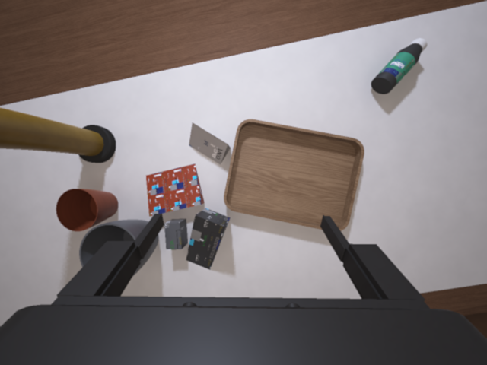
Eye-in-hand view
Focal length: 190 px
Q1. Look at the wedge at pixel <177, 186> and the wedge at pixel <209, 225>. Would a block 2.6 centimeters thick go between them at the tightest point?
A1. no

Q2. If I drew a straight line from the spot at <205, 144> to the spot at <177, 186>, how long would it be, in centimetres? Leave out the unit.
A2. 11.9

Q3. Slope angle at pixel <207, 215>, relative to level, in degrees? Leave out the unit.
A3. 89

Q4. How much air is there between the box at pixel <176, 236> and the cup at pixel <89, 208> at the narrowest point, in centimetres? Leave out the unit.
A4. 12.9

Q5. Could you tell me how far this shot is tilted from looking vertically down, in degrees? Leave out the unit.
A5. 3

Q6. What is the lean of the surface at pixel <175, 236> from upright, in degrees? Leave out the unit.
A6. 90

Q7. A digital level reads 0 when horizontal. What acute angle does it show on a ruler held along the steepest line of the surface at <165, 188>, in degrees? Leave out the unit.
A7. 16

